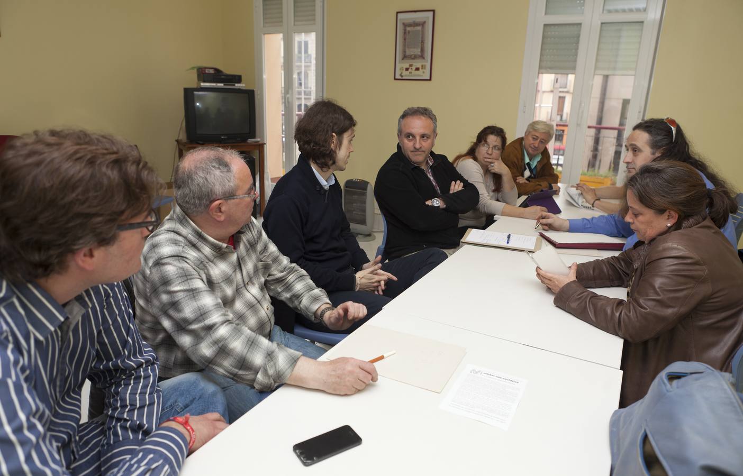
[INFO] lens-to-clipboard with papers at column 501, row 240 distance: 231 cm.
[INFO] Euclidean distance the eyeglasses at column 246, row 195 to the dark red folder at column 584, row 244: 129 cm.
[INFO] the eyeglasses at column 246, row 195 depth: 156 cm.
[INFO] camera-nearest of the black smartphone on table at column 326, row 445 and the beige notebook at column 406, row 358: The black smartphone on table.
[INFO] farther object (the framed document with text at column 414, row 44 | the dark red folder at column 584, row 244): The framed document with text.
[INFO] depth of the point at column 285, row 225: 195 cm.
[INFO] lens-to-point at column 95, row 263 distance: 108 cm.
